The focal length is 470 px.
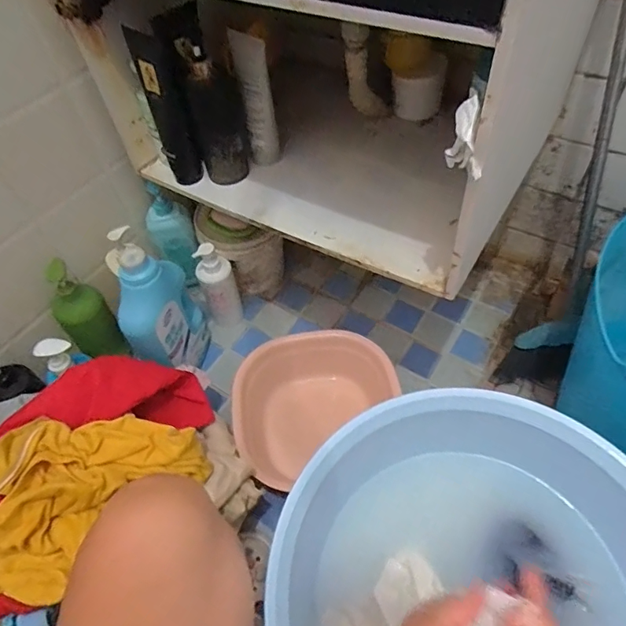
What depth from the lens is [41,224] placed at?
0.802m

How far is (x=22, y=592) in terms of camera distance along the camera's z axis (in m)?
0.500

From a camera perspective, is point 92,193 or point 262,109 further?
point 92,193

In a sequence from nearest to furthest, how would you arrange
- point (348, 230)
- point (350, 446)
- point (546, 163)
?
1. point (350, 446)
2. point (348, 230)
3. point (546, 163)

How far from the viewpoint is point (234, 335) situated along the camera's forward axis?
0.986 meters

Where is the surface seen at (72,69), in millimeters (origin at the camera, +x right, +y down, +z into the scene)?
(-395, -400, 767)

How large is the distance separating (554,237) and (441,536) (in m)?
0.683

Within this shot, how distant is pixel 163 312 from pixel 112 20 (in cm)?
42.6

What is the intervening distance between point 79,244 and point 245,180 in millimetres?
343

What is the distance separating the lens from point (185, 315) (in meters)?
0.854

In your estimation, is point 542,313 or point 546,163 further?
point 542,313

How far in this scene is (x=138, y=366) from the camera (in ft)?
2.289

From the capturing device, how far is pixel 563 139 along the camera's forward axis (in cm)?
82.1

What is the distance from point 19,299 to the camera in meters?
0.795

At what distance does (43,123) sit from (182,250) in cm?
32.3

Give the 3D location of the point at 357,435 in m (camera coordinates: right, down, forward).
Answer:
(0.049, 0.135, 0.517)

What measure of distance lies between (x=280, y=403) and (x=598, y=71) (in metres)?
0.737

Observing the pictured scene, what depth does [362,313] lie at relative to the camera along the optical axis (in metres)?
1.016

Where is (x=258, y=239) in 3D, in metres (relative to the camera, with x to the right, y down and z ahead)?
(-0.106, -0.142, 0.905)

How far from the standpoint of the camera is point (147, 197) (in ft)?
2.983

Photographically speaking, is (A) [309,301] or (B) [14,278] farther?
(A) [309,301]

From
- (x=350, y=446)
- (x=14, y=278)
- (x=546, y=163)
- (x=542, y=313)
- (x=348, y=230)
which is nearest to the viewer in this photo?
(x=350, y=446)

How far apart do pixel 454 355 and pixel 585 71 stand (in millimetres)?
521
